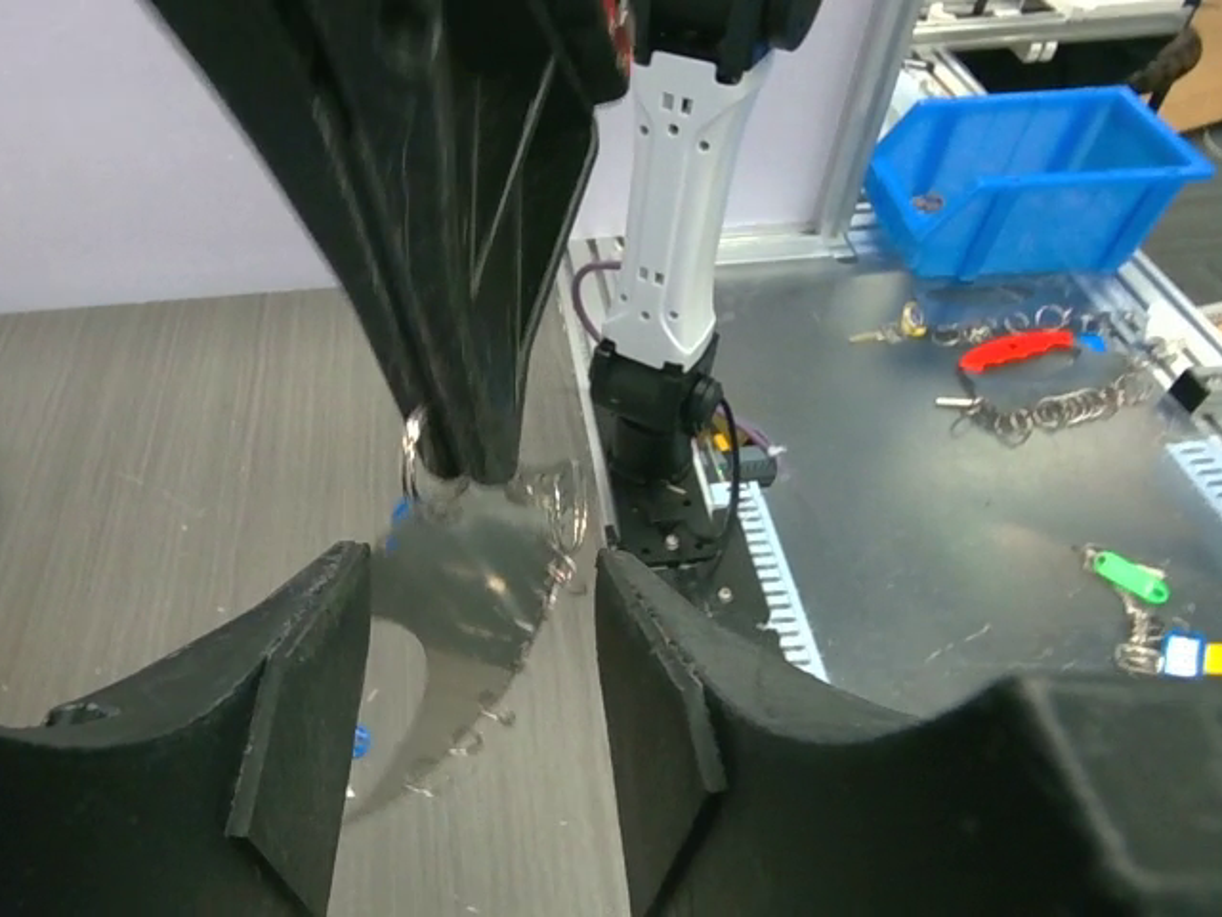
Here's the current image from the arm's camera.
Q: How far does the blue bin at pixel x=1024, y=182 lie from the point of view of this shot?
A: 71.8 cm or so.
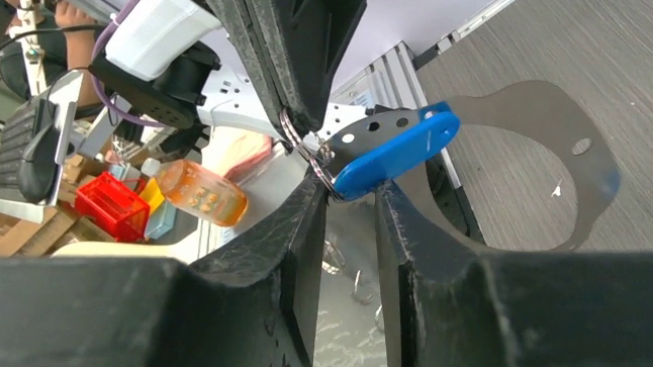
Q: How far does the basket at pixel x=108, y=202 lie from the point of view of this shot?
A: 290.8 cm or so.
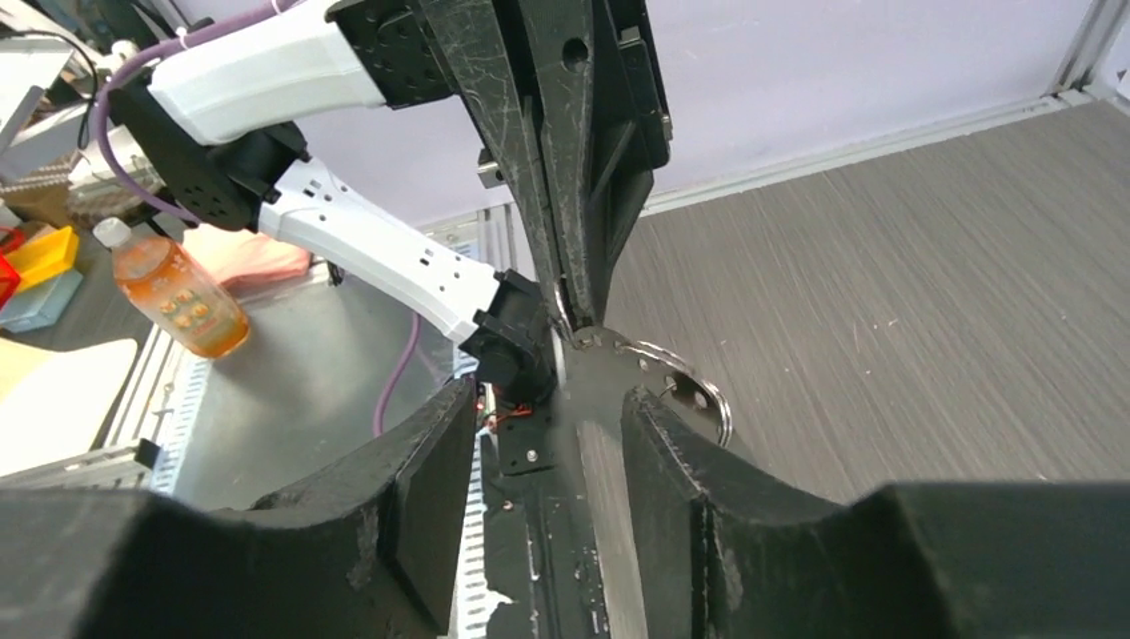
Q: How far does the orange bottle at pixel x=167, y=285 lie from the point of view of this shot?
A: 66.0 cm or so.
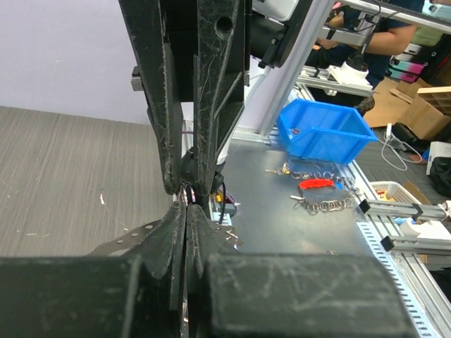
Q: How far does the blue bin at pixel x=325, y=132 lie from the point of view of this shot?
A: 82.6 cm or so.
